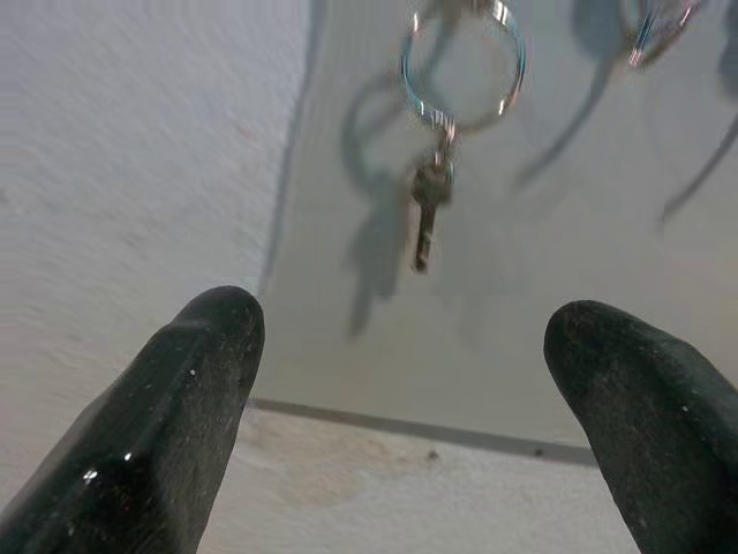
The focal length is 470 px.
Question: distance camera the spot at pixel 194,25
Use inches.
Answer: About 5 inches

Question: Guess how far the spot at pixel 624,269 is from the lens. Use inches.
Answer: About 7 inches

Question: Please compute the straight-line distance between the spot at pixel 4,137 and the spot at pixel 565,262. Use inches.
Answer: About 8 inches

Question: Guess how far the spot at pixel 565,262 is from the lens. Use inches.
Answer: About 7 inches

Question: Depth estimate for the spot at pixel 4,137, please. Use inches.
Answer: About 6 inches

